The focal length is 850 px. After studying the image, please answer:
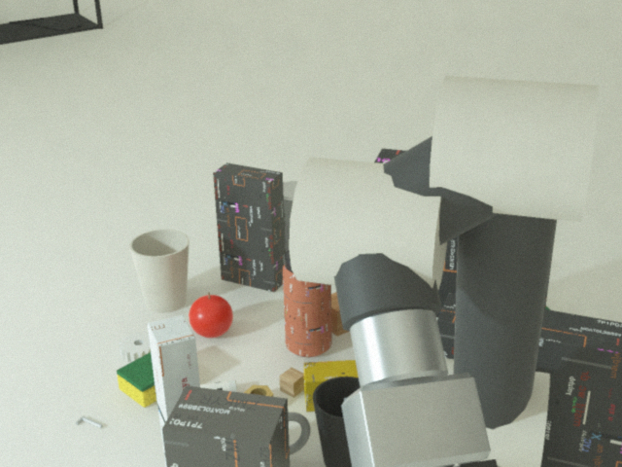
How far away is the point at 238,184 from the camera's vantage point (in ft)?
3.962

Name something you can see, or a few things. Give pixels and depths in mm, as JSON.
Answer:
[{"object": "jar", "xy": [306, 314], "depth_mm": 1084}, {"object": "block", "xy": [292, 382], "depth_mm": 1040}, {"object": "cup", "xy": [162, 270], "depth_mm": 1180}, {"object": "box", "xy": [250, 226], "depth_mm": 1231}]

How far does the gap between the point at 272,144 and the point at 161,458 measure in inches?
37.14

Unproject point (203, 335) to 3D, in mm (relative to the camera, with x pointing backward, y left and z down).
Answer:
(-1147, 144, 137)

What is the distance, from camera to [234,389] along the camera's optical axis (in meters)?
1.051

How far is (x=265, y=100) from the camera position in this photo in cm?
203.7

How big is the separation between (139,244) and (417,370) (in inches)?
29.11

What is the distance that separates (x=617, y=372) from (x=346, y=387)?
0.284 m

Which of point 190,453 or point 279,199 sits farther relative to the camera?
point 279,199

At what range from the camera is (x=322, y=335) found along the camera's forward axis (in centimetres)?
110.6

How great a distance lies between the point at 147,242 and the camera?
123.4 centimetres

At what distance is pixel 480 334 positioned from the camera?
2.252ft

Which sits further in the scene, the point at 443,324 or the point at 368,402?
the point at 443,324

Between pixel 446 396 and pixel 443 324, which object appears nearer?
pixel 446 396

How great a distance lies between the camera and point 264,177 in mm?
1198

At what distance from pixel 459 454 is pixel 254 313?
0.692m

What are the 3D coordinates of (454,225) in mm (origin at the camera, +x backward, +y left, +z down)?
(-586, -98, -6)

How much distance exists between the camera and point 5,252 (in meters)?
1.391
